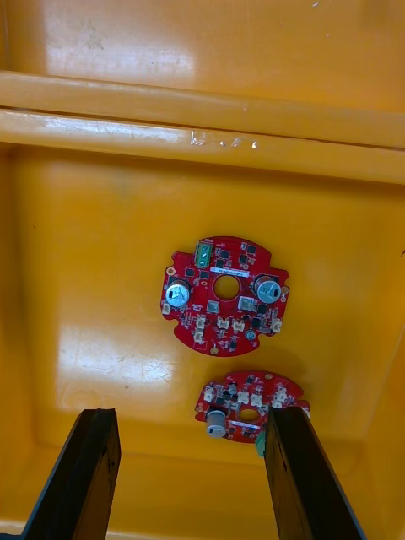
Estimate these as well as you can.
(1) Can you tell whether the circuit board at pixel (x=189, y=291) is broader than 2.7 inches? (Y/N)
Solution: Y
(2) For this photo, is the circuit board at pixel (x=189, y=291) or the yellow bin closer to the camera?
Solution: The yellow bin
